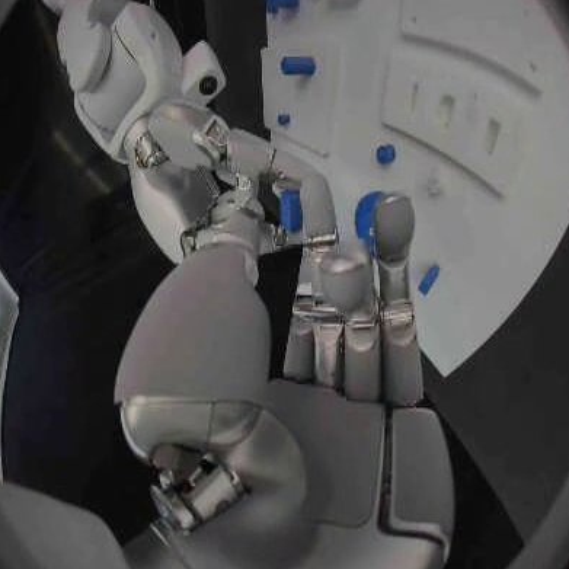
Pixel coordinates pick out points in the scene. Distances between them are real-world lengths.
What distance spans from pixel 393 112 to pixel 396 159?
3.2cm

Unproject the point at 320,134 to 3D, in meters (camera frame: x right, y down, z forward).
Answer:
(0.040, -0.128, 0.187)

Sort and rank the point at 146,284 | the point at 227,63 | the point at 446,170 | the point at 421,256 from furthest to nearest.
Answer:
1. the point at 146,284
2. the point at 227,63
3. the point at 421,256
4. the point at 446,170

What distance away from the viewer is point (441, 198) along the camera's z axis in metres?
0.12

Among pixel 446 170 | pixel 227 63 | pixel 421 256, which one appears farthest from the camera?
pixel 227 63

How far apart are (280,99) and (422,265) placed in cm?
22.4

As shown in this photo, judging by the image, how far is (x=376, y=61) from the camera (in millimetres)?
113

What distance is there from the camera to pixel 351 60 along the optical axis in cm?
12.8

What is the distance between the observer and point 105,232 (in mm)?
987

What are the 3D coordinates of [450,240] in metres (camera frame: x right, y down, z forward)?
(0.138, -0.027, 0.129)

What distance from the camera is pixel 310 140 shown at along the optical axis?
0.659ft

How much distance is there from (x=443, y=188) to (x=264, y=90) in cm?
23.6

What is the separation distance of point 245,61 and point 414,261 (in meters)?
0.33

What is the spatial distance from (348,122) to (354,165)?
0.113ft

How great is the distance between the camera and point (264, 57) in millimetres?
191

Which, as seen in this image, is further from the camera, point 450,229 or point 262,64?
point 262,64

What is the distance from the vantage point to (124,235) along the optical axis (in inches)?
37.66

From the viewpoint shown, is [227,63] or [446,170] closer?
[446,170]

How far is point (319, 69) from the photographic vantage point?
15.0 centimetres

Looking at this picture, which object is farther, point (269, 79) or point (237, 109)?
point (237, 109)

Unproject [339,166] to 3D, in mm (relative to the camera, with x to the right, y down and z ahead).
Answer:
(60, -100, 192)

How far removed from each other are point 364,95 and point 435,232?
0.11 metres

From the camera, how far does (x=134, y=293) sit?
731mm
